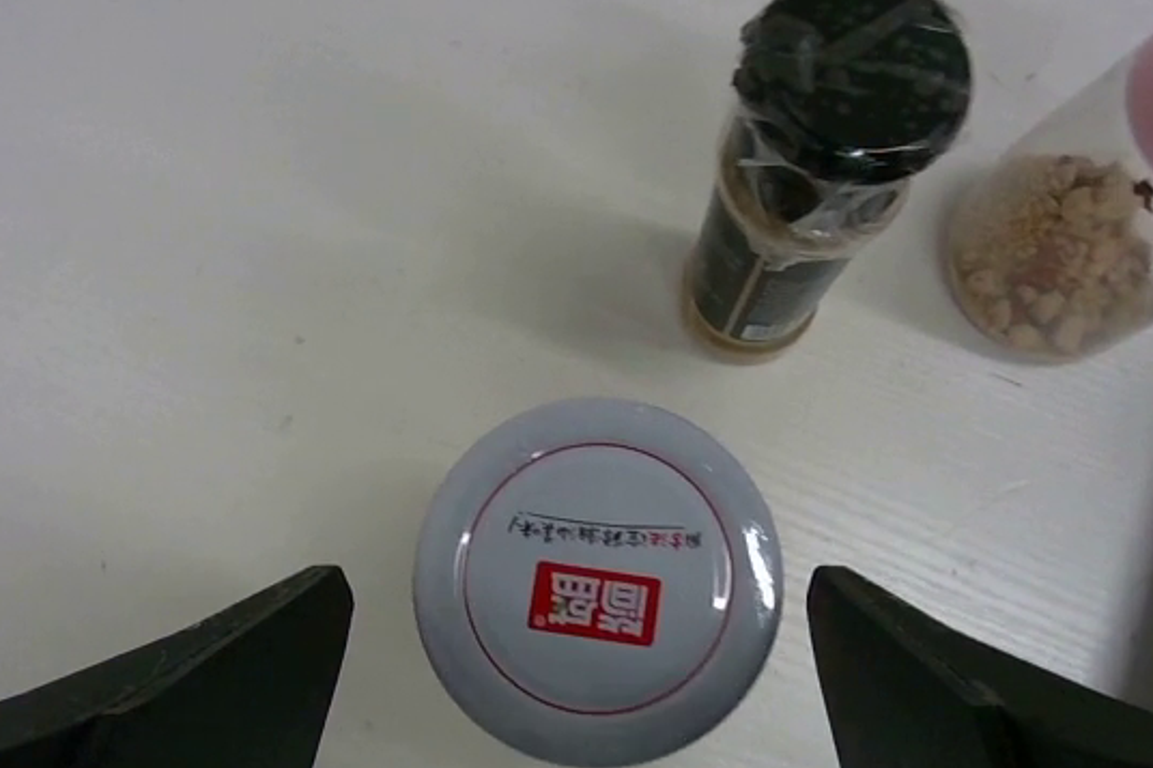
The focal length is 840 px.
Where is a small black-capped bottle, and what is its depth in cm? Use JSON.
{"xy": [822, 160], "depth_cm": 14.2}
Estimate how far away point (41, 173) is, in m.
0.246
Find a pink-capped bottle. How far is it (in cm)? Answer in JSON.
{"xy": [1123, 203], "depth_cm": 18.5}
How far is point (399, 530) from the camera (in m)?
0.232
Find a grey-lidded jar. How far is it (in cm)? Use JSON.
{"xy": [594, 581], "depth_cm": 13.7}
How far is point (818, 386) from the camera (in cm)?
24.3
